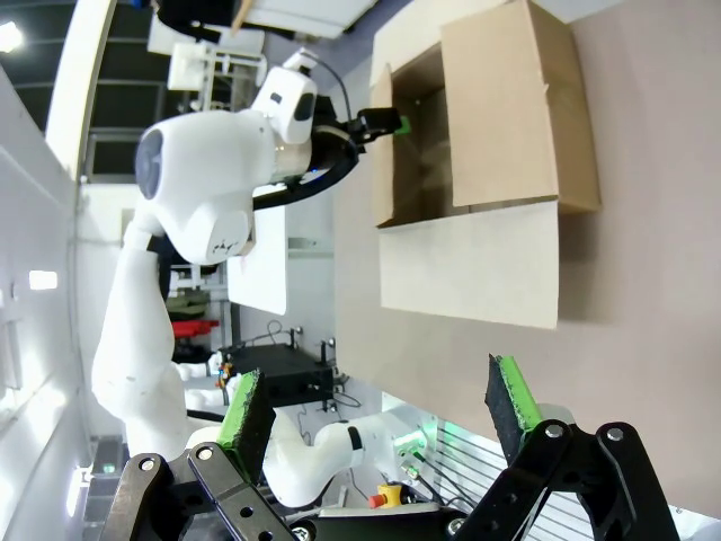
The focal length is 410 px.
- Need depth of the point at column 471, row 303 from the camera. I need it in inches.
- I'd say 19.2 inches.
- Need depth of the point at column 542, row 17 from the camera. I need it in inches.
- I'd say 14.8 inches.
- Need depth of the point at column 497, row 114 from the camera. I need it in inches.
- I'd say 16.0 inches.
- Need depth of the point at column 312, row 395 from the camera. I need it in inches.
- I'd say 112.9 inches.
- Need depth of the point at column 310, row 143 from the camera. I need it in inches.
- I'd say 17.1 inches.
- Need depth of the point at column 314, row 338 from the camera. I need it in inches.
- I'd say 129.5 inches.
